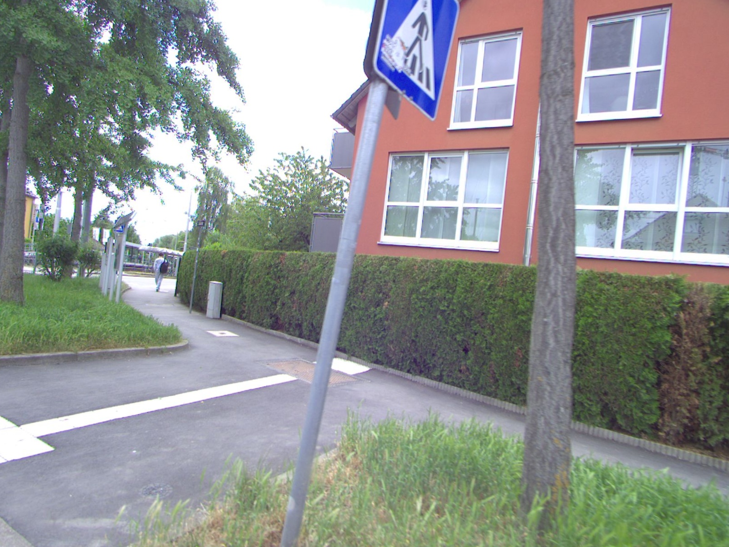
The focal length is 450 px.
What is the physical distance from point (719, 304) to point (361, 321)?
15.8ft

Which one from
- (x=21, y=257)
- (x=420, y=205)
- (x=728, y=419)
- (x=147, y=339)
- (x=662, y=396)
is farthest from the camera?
(x=420, y=205)

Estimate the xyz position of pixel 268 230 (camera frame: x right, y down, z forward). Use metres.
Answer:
(-5.64, -2.41, 26.06)

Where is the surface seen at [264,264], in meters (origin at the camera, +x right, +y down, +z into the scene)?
(-2.36, -0.20, 10.48)

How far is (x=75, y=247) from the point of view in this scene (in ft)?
47.5

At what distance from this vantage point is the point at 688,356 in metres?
4.97

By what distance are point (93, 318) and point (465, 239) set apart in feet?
26.0

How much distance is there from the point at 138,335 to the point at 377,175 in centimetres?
584

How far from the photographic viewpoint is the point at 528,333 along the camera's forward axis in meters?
5.77

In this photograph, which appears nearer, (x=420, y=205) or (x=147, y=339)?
(x=147, y=339)

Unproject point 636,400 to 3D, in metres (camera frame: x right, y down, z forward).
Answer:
(3.03, 1.38, 5.12)

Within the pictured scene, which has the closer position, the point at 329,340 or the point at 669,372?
the point at 669,372

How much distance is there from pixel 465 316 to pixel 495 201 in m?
5.11

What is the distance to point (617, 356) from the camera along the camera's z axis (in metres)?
5.21

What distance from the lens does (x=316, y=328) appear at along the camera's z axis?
343 inches

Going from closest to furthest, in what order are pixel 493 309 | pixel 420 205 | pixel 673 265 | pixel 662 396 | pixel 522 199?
pixel 662 396
pixel 493 309
pixel 673 265
pixel 522 199
pixel 420 205

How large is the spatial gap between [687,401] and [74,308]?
9432 mm

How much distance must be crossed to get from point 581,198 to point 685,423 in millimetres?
4147

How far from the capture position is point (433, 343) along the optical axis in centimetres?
664

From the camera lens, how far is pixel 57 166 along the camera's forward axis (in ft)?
41.9

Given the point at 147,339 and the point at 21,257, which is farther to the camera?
the point at 21,257

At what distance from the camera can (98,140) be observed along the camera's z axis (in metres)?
11.4

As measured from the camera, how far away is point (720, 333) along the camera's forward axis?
4.94m
